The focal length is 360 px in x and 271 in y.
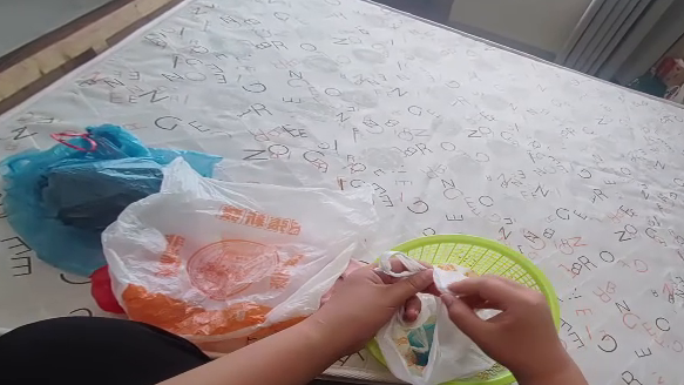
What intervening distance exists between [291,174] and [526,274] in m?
0.546

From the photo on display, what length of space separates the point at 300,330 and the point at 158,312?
0.976 ft

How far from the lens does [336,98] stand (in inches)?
41.23

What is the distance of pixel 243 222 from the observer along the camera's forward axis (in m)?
0.651

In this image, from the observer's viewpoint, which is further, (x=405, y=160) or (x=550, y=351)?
(x=405, y=160)

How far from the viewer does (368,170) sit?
0.861 meters

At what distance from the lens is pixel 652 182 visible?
920mm

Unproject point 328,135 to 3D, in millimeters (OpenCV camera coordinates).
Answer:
(-18, -164, 938)

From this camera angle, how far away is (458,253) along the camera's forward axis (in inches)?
18.74

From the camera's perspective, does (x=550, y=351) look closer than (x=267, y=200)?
Yes

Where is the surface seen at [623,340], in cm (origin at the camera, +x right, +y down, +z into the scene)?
(53.9, 37.6, 53.8)

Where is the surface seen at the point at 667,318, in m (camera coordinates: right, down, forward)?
(0.691, 0.345, 0.575)

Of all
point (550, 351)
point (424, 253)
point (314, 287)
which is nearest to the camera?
point (550, 351)

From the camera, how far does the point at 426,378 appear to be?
0.277 meters

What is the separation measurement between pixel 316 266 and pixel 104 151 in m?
0.396

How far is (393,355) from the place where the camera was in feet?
0.999

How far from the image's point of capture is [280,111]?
982mm

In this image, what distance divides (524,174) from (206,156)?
688 mm

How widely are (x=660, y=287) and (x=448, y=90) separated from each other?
921 millimetres

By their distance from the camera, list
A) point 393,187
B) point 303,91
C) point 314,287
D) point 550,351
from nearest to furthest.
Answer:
1. point 550,351
2. point 314,287
3. point 393,187
4. point 303,91

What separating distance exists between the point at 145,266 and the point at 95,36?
2.248 ft

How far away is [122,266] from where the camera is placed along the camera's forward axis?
55.4 centimetres
